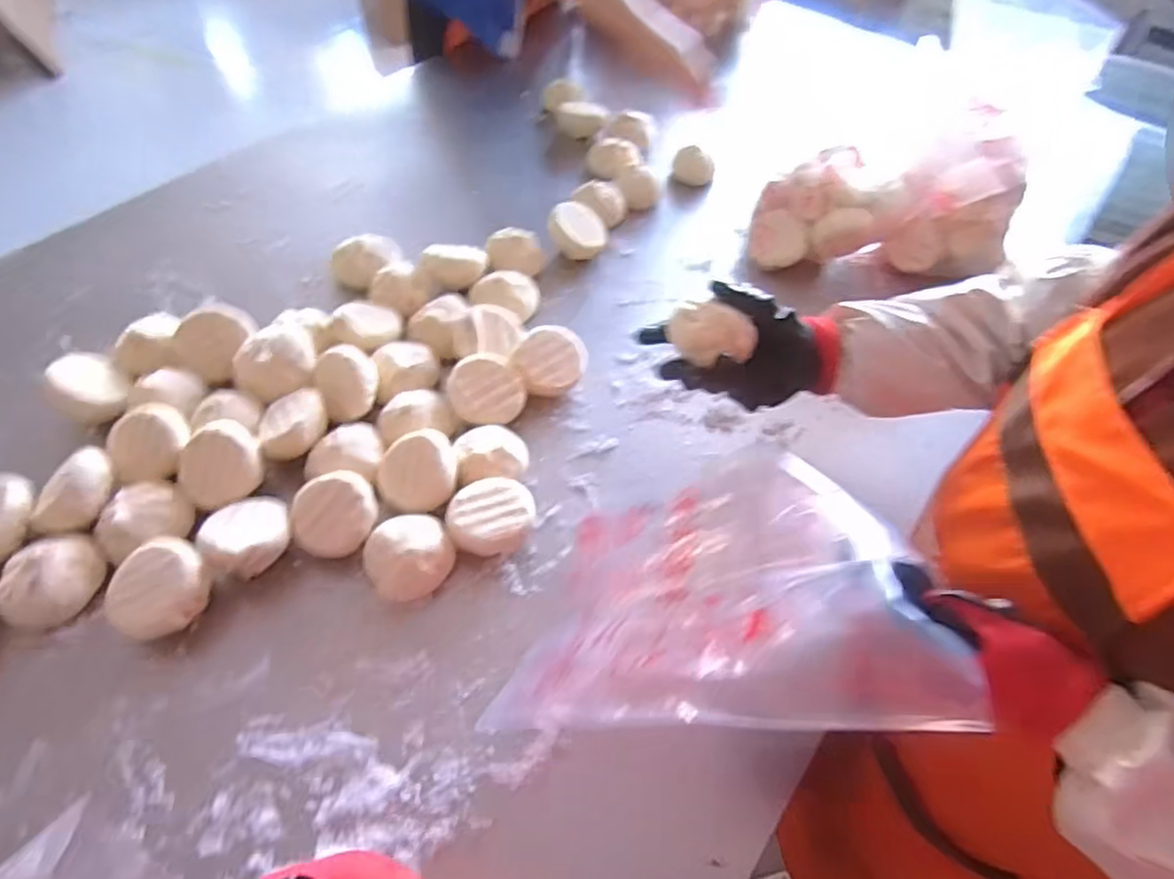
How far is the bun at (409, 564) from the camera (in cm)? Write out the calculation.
Edges: (362, 558), (456, 558)
True span ≈ 8.5 cm
Apparent span = 456 - 362 = 94 px
Focal length ≈ 700 px
Depth = focal length · true span / apparent span = 700 · 8.5 / 94 = 63.3 cm
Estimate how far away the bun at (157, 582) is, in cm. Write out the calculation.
Edges: (106, 589), (211, 589)
True span ≈ 8.9 cm
Apparent span = 211 - 106 = 105 px
Depth = focal length · true span / apparent span = 700 · 8.9 / 105 = 59.3 cm
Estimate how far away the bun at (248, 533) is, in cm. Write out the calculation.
Edges: (195, 537), (291, 537)
True span ≈ 8.7 cm
Apparent span = 291 - 195 = 96 px
Depth = focal length · true span / apparent span = 700 · 8.7 / 96 = 63.4 cm
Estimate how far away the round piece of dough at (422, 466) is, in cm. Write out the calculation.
Edges: (416, 430), (416, 513)
True span ≈ 8.1 cm
Apparent span = 513 - 430 = 83 px
Depth = focal length · true span / apparent span = 700 · 8.1 / 83 = 68.3 cm
